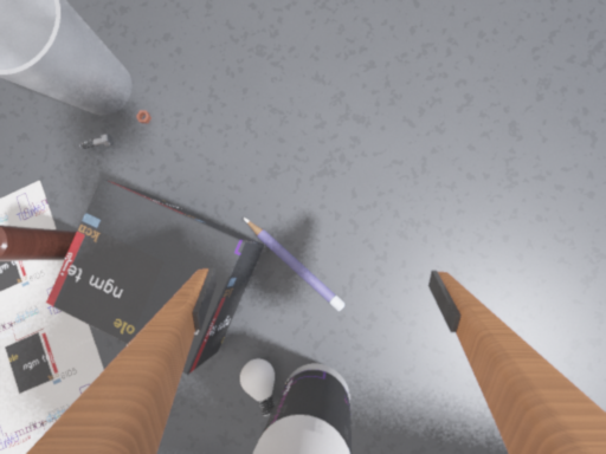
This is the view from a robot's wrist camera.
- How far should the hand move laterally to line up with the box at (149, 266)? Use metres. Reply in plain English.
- Lining my fingers up with the box at (149, 266) takes a sideways move of 0.111 metres to the left.
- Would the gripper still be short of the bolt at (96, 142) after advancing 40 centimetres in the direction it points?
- No
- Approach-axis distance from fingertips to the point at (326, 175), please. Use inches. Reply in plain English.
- Depth-wise, along the approach, the point at (326, 175) lies in front of the fingers by 6.0 inches.
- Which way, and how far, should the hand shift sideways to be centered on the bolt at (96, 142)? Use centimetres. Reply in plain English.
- The left/right gap between the gripper fingers and the bolt at (96, 142) measures 18.5 centimetres to the left.
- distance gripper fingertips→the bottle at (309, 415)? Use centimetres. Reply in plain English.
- Distance from the claw tips to the bottle at (309, 415) is estimated at 8.6 centimetres.
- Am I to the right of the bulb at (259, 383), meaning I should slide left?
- Yes
